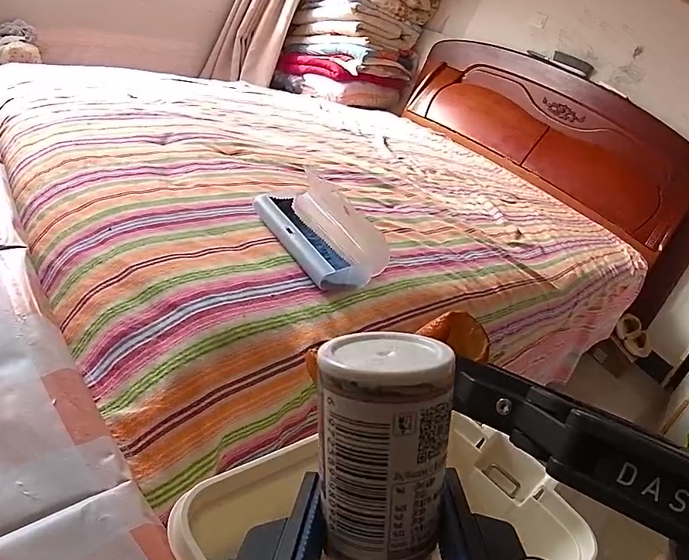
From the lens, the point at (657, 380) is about 1695mm away.
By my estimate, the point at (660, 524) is 81mm from the camera.
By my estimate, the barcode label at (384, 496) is 87mm from the camera.
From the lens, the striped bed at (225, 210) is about 477mm away.
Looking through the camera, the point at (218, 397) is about 278mm away.
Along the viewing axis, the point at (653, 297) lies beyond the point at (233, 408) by 1479mm.
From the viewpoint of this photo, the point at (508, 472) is 290mm away.
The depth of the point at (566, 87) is 1971mm.
